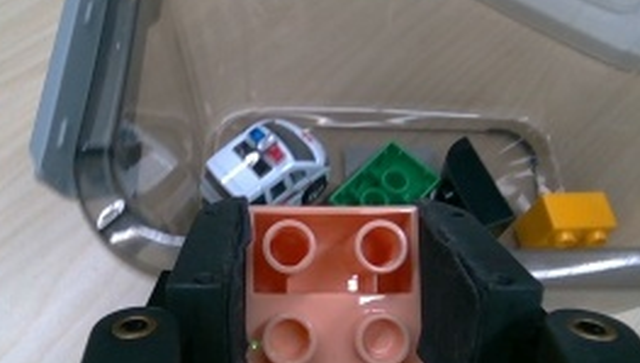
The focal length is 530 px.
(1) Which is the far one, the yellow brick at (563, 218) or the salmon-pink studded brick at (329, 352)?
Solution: the yellow brick
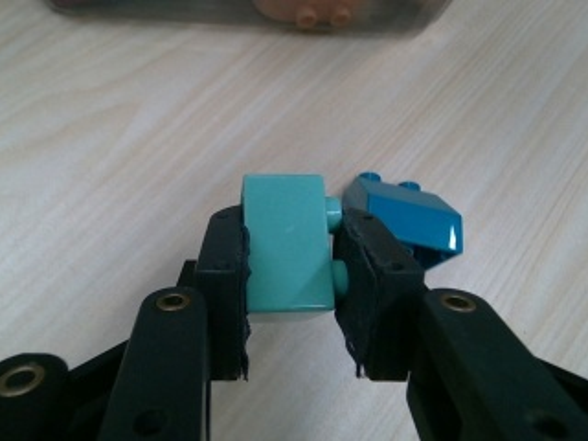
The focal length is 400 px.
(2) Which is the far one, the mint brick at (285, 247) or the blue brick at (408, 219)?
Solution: the blue brick
